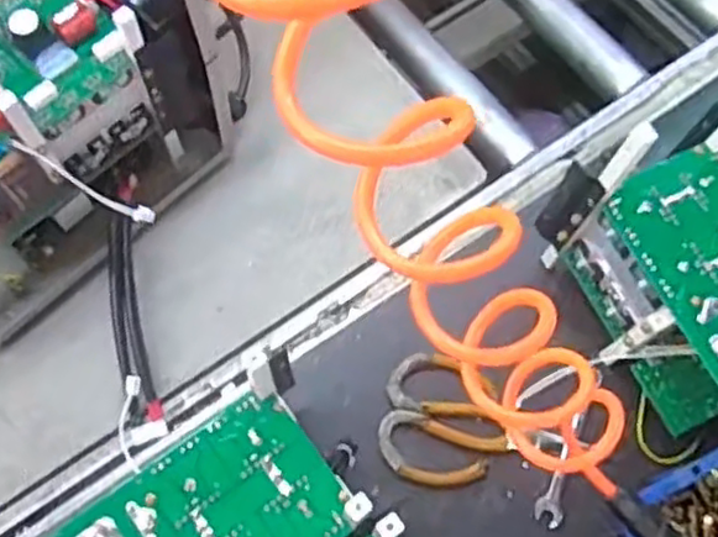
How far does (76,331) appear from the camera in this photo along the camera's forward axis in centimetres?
68.7

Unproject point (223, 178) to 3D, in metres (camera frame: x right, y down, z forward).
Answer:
(-0.128, -0.085, 0.742)

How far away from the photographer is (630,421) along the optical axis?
65.9cm

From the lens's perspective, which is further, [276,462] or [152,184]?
[152,184]

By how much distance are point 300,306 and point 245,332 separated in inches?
2.12

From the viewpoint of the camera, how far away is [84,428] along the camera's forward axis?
0.657m

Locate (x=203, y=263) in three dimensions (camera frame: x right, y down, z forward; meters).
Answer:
(-0.142, -0.005, 0.718)

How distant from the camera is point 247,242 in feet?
2.389

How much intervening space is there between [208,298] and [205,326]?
2.7 cm

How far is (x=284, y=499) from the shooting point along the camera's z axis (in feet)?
1.676

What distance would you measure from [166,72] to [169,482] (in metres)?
0.310

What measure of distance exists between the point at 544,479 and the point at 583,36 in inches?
18.54

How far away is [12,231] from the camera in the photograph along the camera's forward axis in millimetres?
630

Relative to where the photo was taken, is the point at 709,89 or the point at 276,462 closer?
the point at 276,462

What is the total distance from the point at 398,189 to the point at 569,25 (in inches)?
11.20

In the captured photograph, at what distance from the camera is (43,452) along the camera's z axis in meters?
0.655

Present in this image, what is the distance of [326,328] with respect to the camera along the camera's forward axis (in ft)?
2.295

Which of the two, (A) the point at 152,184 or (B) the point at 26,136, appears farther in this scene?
(A) the point at 152,184

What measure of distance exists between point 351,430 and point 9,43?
0.394 m

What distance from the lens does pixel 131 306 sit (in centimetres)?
66.8

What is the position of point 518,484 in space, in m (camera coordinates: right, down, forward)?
(0.125, 0.170, 0.642)
